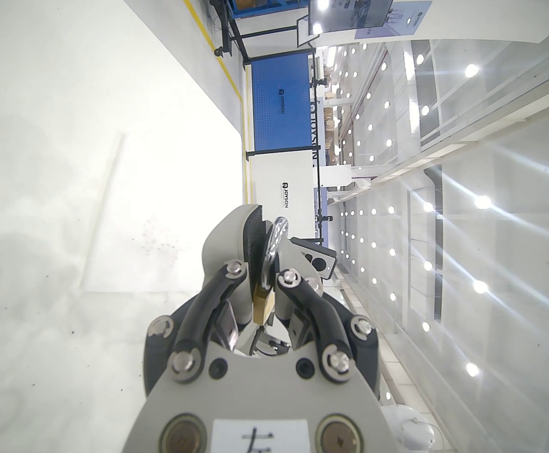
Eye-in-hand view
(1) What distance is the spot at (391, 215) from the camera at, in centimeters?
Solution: about 542.7 centimeters
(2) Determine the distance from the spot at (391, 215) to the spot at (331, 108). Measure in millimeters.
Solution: about 3532 millimeters
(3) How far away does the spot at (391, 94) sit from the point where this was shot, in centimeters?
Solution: about 460.8 centimeters
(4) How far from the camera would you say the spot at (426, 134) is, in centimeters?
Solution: about 399.9 centimeters
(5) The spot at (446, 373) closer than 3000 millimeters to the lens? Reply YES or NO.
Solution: NO
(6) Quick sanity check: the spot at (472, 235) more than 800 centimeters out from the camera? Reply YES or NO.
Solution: NO
